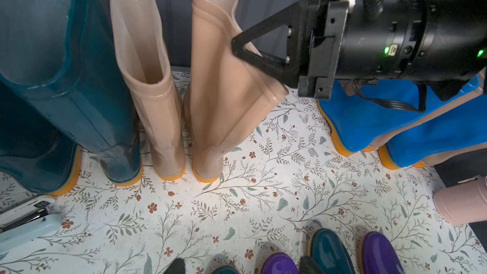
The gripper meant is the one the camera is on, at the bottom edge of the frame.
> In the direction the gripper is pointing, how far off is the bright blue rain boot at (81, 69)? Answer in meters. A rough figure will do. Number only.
0.09
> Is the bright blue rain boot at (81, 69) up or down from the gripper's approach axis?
up
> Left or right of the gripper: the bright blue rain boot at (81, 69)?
left
